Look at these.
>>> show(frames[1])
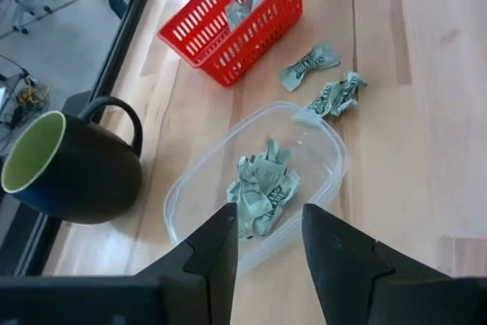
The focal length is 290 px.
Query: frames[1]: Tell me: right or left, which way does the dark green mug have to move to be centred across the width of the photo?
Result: right
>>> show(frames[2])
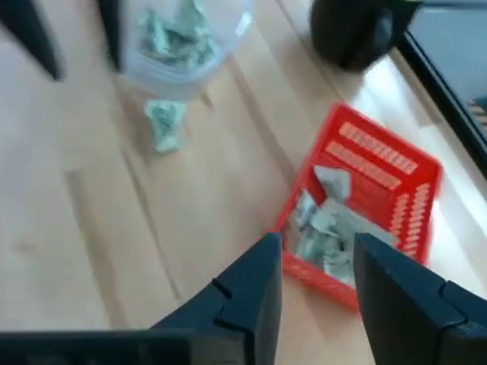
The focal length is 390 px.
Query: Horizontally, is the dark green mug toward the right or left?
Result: right
